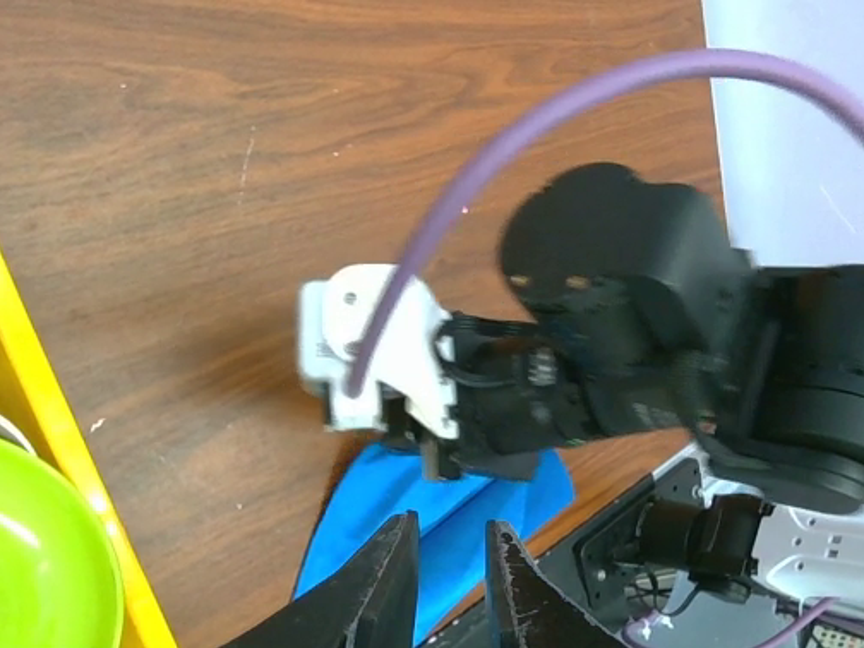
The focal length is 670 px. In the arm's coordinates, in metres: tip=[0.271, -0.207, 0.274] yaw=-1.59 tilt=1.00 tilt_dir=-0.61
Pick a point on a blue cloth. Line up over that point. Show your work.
Blue cloth: at (383, 484)
Spot straight below the gripper: (135, 436)
Offset right in the picture ≈ 0.154 m
Offset up in the picture ≈ -0.041 m
Picture right, in the arm's axes = (cos(yaw), sin(yaw)) = (cos(-1.59), sin(-1.59)) = (-0.019, -1.000)
Picture up, in the arm's axes = (-sin(yaw), cos(yaw)) = (1.000, -0.019)
Move = offset right * picture right + offset up * picture up = 0.154 * (-0.019, -1.000) + (-0.041) * (1.000, -0.019) = (-0.044, -0.153) m
New position = tip + move = (0.271, -0.207) + (-0.044, -0.153) = (0.227, -0.360) m
Distance to move = sqrt((-0.044)^2 + (-0.153)^2) = 0.159 m
Lined up before moving (within 0.02 m)? 0.159 >= 0.02, so no
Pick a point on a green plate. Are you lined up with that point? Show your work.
Green plate: at (24, 583)
Spot straight below the gripper: (135, 436)
Offset right in the picture ≈ -0.058 m
Offset up in the picture ≈ -0.050 m
Picture right, in the arm's axes = (cos(yaw), sin(yaw)) = (cos(-1.59), sin(-1.59)) = (-0.019, -1.000)
Picture up, in the arm's axes = (-sin(yaw), cos(yaw)) = (1.000, -0.019)
Move = offset right * picture right + offset up * picture up = -0.058 * (-0.019, -1.000) + (-0.050) * (1.000, -0.019) = (-0.049, 0.059) m
New position = tip + move = (0.271, -0.207) + (-0.049, 0.059) = (0.222, -0.148) m
Distance to move = sqrt((-0.049)^2 + 0.059^2) = 0.077 m
Lined up (within 0.02 m)? 0.077 >= 0.02, so no
